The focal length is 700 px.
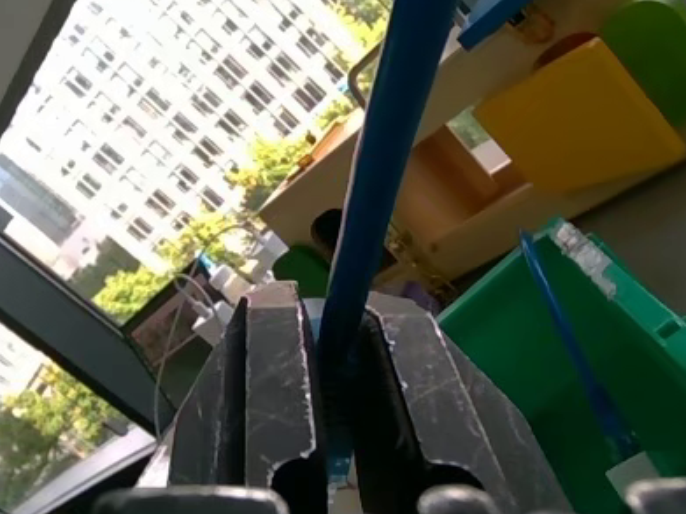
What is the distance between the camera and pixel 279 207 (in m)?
0.51

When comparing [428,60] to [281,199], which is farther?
[281,199]

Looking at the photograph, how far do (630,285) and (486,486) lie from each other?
20.9cm

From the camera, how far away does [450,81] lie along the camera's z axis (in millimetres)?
454

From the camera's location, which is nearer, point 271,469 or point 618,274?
point 271,469

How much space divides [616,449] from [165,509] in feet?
0.74

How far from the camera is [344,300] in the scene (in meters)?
0.09

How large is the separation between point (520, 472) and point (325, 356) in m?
0.03

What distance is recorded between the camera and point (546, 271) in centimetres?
33.5

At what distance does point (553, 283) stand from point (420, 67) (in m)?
0.28

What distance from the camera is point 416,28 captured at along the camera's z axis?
0.07 metres

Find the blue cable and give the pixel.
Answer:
[395, 118]

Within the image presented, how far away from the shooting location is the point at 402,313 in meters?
0.09

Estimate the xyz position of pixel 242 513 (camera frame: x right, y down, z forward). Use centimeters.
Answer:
(-0.9, 2.3, 6.0)

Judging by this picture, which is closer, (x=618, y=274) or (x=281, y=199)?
(x=618, y=274)

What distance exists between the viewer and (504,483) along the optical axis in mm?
68

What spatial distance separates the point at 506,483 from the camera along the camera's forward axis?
68 millimetres

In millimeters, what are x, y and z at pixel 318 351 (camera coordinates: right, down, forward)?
(-4, 13, 92)
